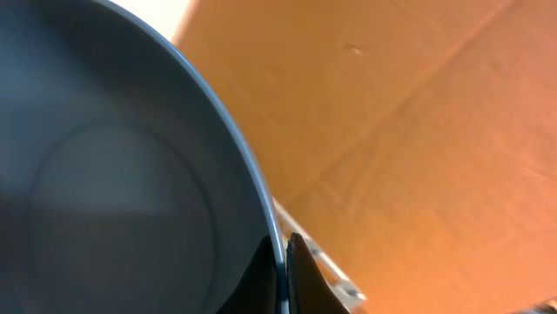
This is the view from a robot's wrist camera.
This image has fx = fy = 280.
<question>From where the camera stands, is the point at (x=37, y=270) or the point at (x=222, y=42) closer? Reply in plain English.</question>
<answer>The point at (x=37, y=270) is in front.</answer>
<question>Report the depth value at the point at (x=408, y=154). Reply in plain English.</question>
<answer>Maybe 468 mm.</answer>
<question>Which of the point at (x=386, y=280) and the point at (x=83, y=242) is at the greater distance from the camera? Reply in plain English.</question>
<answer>The point at (x=386, y=280) is more distant.</answer>
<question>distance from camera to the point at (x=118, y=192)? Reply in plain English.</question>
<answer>It's roughly 141 mm from the lens.</answer>
